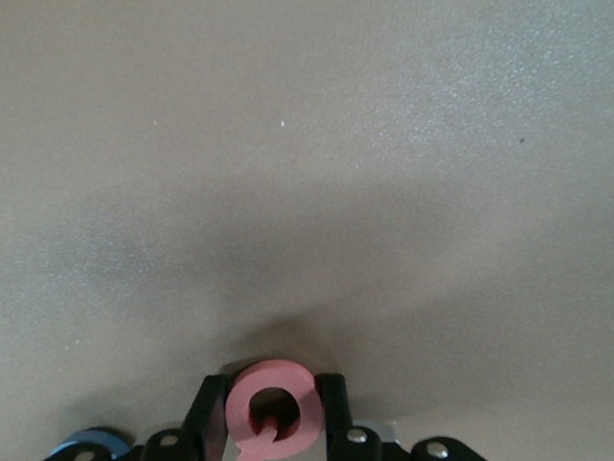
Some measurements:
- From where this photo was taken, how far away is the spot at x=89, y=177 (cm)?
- 15.4cm
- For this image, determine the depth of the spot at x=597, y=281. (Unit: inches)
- 5.6in
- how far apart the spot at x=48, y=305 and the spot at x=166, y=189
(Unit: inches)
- 2.4in
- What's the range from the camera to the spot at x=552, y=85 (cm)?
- 13.8cm
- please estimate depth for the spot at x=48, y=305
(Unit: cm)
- 16.0cm
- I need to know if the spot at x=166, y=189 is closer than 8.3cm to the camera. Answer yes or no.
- No
